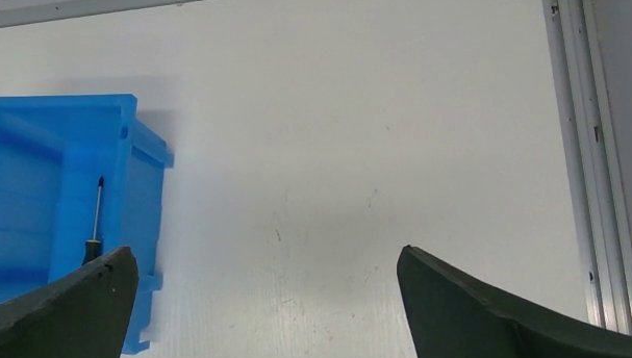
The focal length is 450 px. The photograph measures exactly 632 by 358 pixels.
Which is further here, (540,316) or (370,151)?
(370,151)

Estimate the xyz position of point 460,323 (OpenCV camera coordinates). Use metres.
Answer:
(0.033, 0.033, 0.104)

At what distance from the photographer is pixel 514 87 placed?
488 mm

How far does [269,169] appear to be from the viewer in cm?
48.7

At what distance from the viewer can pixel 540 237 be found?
0.46 metres

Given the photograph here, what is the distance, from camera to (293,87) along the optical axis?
19.85 inches

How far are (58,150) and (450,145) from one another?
0.43m

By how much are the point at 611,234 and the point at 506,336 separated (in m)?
0.46

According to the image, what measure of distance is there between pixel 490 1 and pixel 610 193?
0.766 feet

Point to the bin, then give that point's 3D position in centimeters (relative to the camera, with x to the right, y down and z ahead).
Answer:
(13, 186), at (-30.5, 0.7, 42.3)

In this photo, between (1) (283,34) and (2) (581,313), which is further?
(1) (283,34)

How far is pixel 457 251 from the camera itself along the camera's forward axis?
457mm

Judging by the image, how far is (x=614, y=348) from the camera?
0.07 metres

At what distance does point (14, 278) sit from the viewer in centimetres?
42.3

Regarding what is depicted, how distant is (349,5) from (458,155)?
0.678ft

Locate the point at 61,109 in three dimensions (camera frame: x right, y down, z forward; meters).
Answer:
(-0.242, -0.066, 0.408)

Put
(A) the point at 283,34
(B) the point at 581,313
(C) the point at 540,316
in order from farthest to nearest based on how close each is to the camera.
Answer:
1. (A) the point at 283,34
2. (B) the point at 581,313
3. (C) the point at 540,316

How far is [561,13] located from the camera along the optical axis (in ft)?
1.71
